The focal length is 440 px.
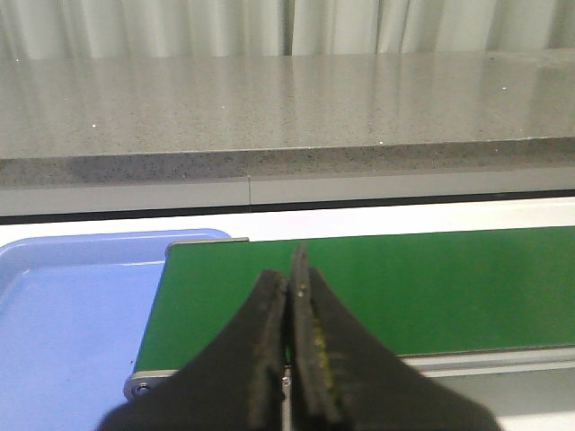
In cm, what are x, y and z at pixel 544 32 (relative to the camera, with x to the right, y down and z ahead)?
(66.2, -42.6, 115.6)

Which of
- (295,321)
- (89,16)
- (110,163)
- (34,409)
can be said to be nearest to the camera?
(295,321)

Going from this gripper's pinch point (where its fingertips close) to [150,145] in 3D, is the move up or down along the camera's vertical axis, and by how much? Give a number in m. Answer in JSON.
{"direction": "up", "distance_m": 0.101}

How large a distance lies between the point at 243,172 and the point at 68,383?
0.32 m

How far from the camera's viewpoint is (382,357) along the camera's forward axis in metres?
0.07

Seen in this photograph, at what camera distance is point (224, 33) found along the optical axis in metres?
1.07

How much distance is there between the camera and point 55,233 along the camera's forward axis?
56.5 cm

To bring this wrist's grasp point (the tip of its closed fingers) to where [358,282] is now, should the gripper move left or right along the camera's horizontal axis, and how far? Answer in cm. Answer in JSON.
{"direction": "right", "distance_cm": 6.1}

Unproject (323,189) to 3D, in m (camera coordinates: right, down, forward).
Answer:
(0.050, -0.012, 0.616)

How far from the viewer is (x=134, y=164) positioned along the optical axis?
22.34 inches

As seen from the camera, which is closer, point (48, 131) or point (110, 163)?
point (110, 163)

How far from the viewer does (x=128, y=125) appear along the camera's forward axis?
652mm

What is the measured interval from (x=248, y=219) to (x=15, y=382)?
31.4 centimetres

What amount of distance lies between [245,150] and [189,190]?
96mm

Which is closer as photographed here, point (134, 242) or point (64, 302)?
point (64, 302)

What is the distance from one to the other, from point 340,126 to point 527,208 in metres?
0.29

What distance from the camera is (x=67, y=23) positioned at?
103.6 cm

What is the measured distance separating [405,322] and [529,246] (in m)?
0.17

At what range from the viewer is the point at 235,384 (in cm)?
6.2

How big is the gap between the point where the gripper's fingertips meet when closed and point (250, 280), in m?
0.27

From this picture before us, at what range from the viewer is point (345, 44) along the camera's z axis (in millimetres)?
1099

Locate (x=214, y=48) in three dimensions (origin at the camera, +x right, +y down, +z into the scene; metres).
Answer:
(-0.180, -0.363, 1.086)

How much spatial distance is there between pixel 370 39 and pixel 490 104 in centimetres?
44.5

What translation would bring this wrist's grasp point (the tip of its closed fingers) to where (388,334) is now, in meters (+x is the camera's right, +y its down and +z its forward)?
(0.074, 0.067, 0.208)

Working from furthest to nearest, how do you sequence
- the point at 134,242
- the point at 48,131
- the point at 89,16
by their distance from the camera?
the point at 89,16
the point at 48,131
the point at 134,242

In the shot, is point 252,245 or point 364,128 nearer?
point 252,245

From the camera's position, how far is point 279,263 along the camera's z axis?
0.40 metres
